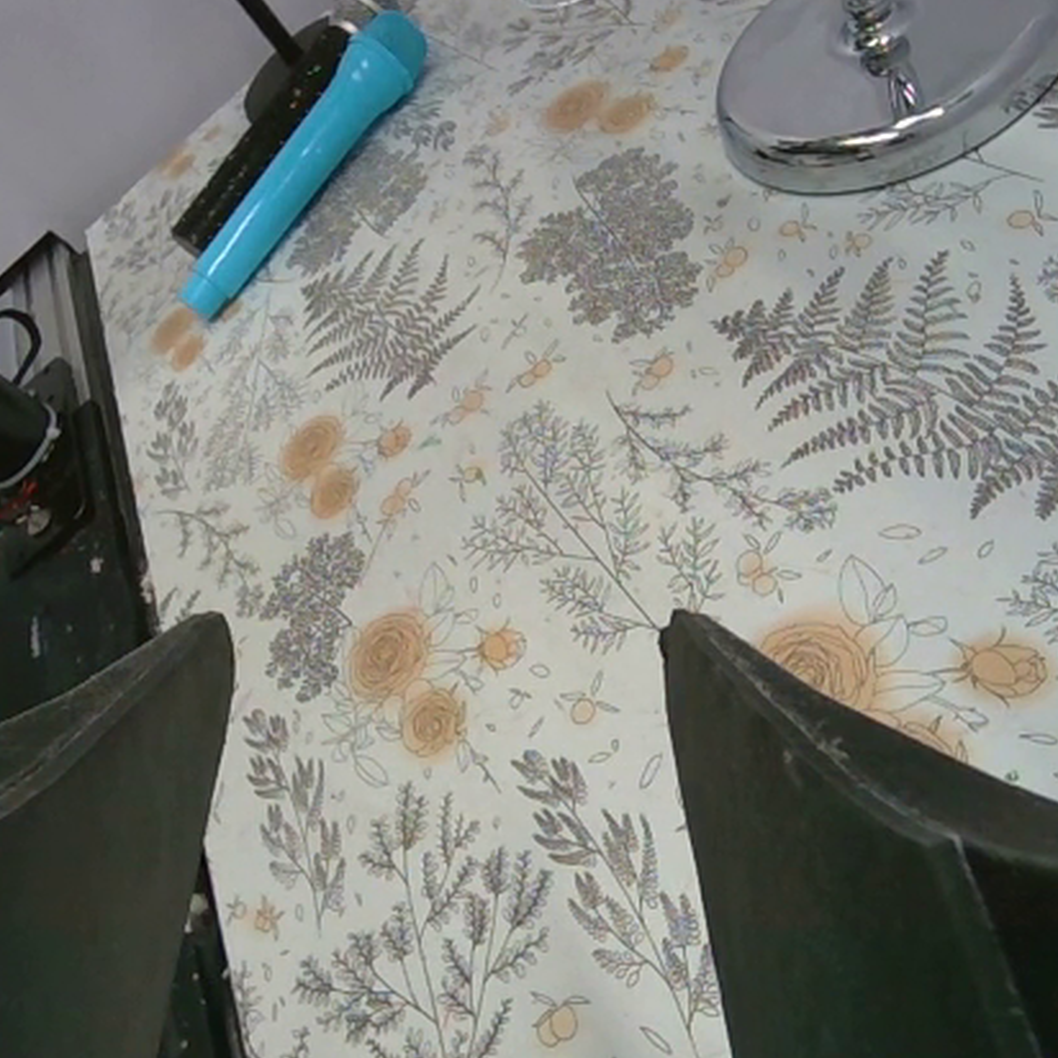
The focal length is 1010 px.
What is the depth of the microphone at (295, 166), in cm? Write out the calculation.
True span ≈ 23.0 cm
Edges: (183, 298), (414, 26)
Apparent span = √((414 - 183)² + (298 - 26)²) = 357 px
Distance from the camera = focal length · true span / apparent span = 1010 · 23.0 / 357 = 65.1 cm
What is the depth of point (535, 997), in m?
0.308
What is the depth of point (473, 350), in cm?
48.9
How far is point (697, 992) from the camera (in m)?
0.284
